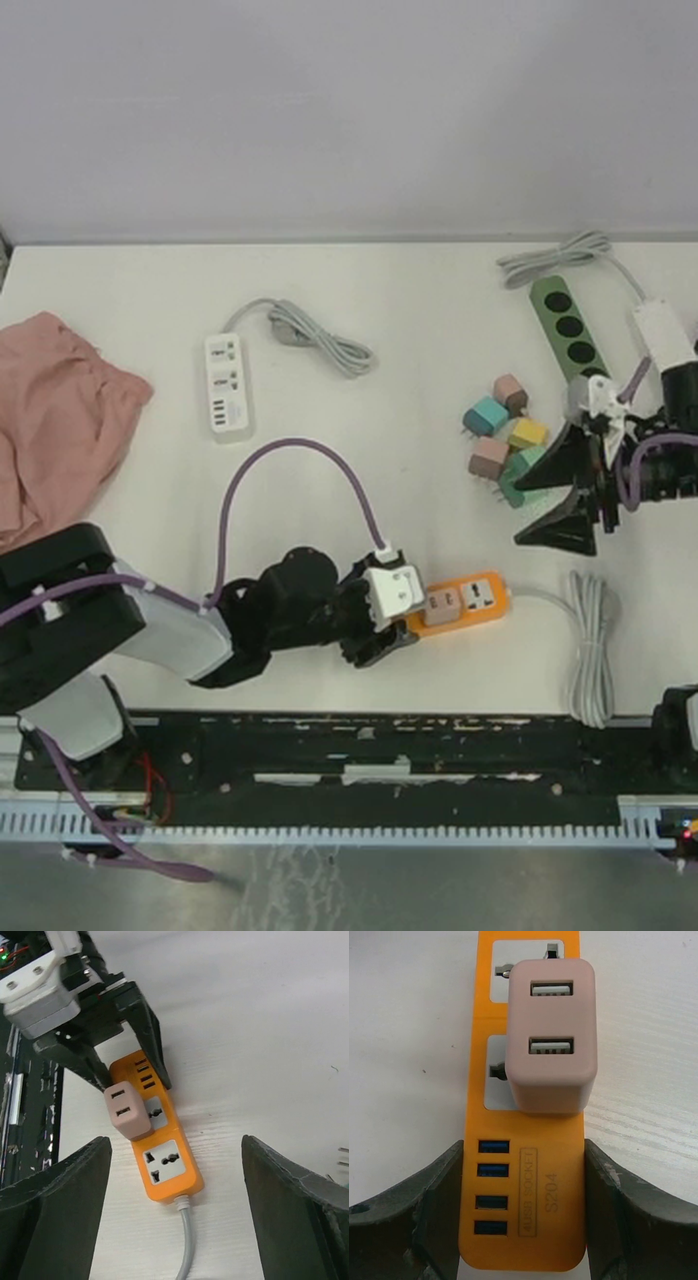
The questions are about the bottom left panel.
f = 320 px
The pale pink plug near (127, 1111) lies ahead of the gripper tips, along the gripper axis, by 8.3cm.
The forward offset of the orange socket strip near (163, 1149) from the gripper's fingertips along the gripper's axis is 7.3cm.
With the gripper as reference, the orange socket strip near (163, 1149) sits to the left.
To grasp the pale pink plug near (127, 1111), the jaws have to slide left.
